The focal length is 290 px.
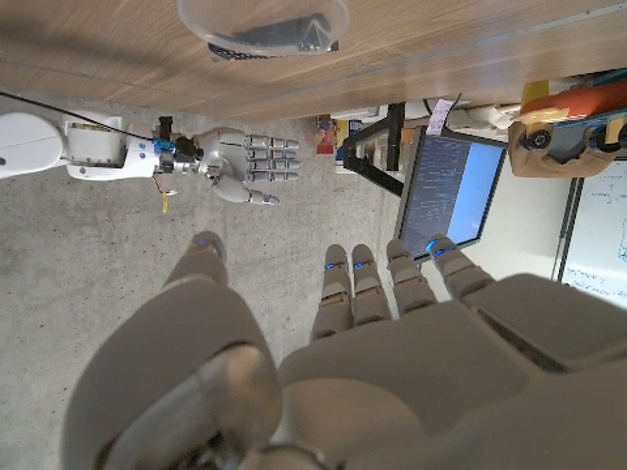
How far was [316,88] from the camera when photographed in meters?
0.623

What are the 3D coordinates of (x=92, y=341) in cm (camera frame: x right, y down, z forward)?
(-64.6, 28.6, 80.3)

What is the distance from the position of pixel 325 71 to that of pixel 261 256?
83.8 cm

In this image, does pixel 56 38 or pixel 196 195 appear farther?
pixel 196 195

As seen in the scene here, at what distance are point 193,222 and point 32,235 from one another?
1.364 feet

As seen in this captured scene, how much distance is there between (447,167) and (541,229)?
1.490 metres

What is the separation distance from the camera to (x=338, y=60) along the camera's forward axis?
1.537 ft

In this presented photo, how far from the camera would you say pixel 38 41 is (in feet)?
1.295

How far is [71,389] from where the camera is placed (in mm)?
774

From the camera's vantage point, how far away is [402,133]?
1102 millimetres

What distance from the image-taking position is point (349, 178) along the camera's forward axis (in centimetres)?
162.9

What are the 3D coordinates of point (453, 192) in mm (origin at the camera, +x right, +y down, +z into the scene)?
(449, -123, 960)

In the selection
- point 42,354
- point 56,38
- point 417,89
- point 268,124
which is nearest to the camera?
point 56,38

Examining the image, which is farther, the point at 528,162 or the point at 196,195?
the point at 528,162

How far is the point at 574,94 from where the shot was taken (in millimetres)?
625

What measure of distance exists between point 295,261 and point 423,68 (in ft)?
3.313

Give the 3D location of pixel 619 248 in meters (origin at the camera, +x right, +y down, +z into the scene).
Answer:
(1.631, 0.073, 1.617)

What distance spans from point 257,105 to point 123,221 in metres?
0.500

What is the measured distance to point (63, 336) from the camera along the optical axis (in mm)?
751

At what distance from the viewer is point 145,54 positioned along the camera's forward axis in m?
0.442

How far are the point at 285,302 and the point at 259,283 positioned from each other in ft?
0.651

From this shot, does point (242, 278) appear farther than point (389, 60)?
Yes

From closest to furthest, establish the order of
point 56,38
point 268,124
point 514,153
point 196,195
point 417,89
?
1. point 56,38
2. point 417,89
3. point 196,195
4. point 268,124
5. point 514,153
